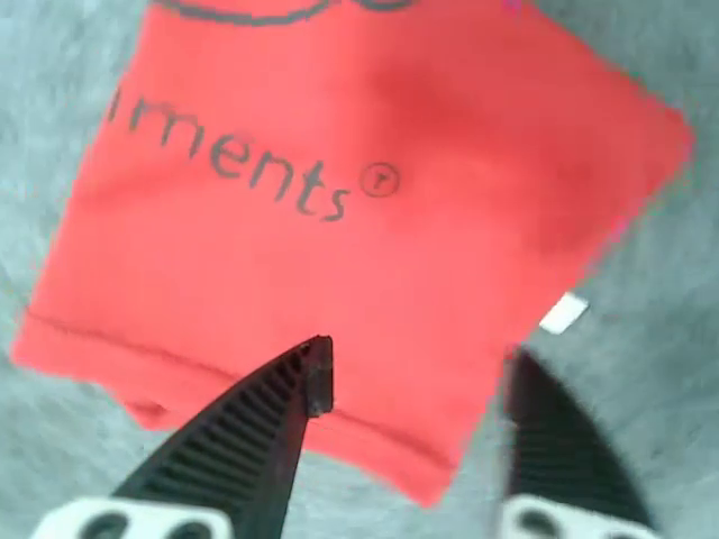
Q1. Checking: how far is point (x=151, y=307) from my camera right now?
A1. approximately 191 mm

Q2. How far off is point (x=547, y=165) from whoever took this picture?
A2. approximately 163 mm

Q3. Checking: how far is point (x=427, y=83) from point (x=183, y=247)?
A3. approximately 101 mm

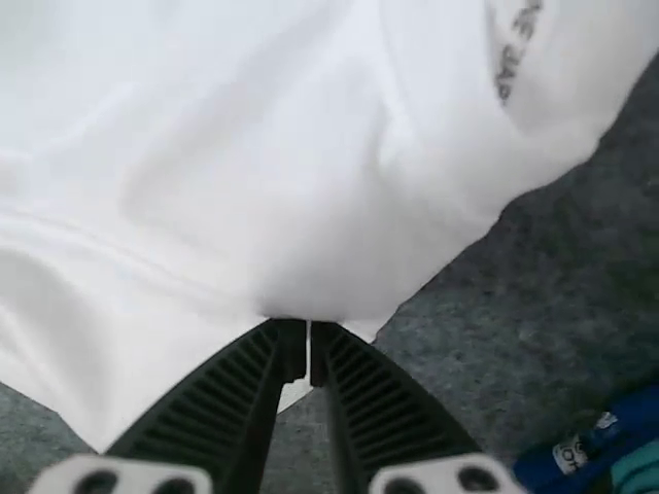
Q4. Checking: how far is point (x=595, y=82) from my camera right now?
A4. approximately 84 mm

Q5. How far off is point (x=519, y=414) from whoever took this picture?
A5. approximately 155 mm

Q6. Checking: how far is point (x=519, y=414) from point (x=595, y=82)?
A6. approximately 112 mm

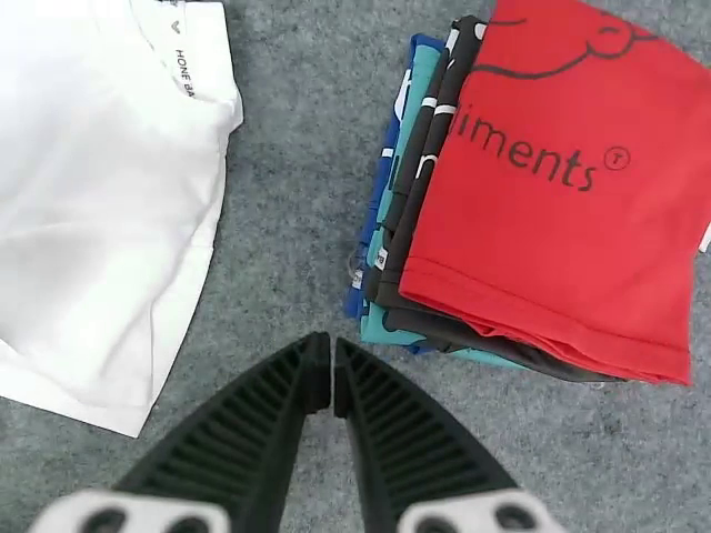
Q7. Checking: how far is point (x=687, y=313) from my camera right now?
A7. approximately 247 mm

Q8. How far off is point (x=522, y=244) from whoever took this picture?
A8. approximately 233 mm

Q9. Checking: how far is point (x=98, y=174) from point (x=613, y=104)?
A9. approximately 247 mm

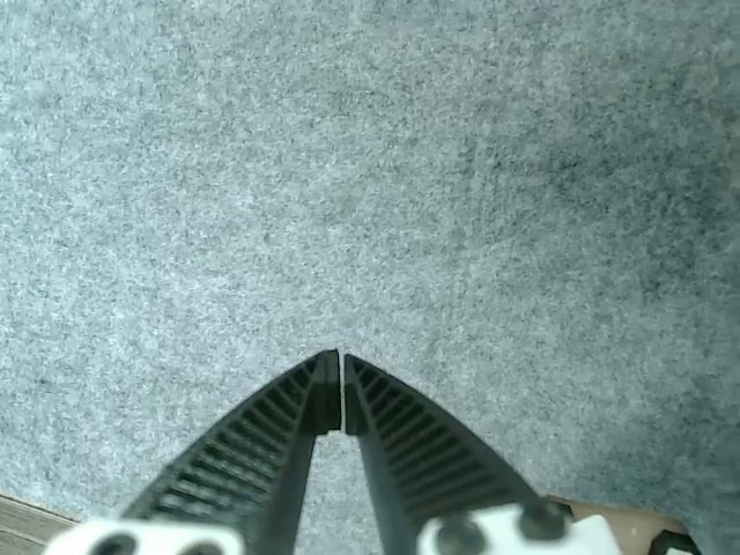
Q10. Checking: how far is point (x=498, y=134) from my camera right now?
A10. approximately 240 mm

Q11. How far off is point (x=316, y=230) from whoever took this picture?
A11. approximately 261 mm

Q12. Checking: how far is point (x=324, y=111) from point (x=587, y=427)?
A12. approximately 195 mm

